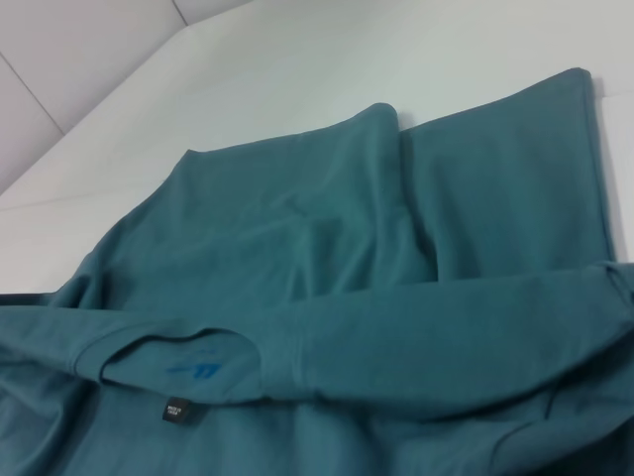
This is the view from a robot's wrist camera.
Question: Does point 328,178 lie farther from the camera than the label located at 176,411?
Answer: yes

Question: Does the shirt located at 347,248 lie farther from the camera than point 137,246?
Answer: no

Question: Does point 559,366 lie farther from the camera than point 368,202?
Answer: no

